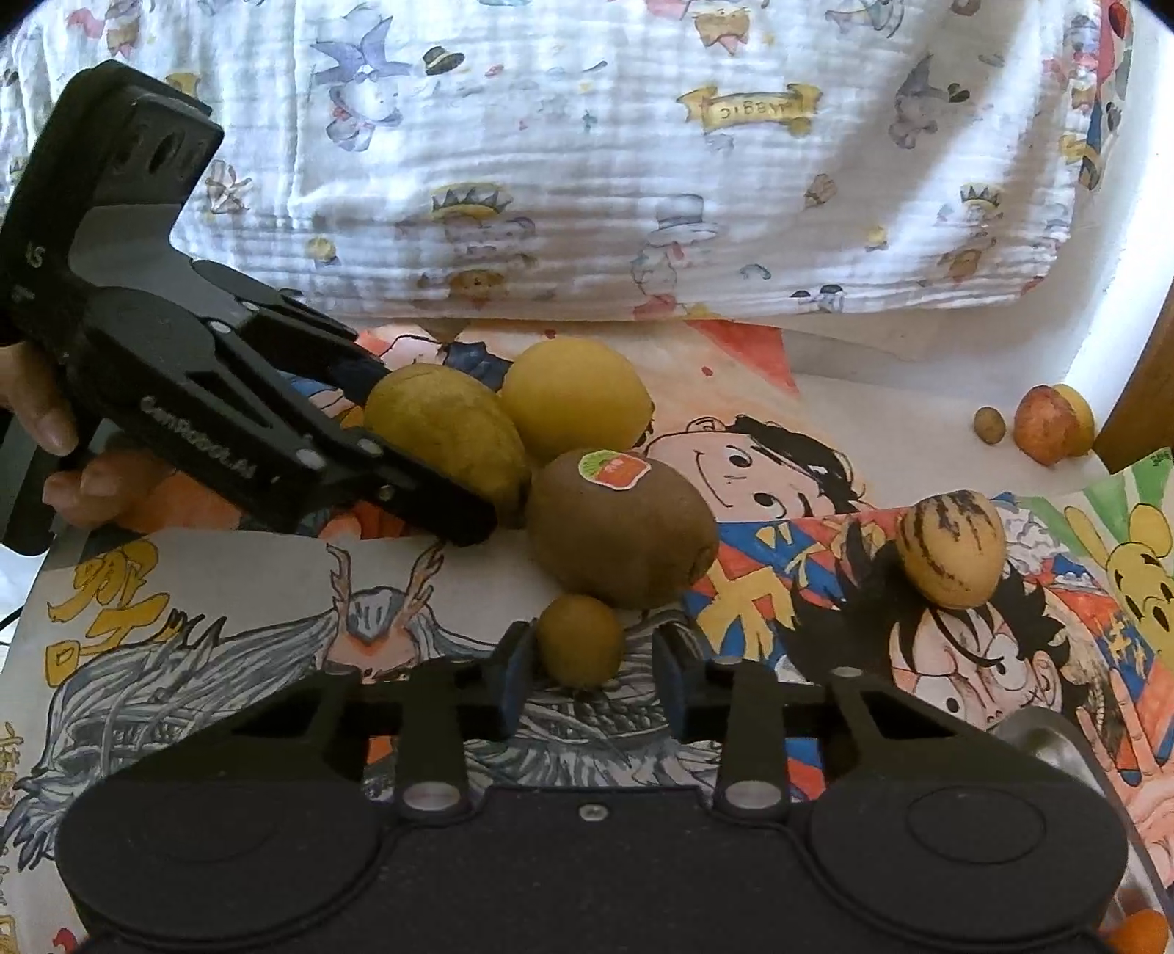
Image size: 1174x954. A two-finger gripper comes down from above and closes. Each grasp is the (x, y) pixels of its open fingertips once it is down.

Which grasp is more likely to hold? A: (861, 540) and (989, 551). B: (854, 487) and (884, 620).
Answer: A

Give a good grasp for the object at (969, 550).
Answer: [[881, 510], [999, 620]]

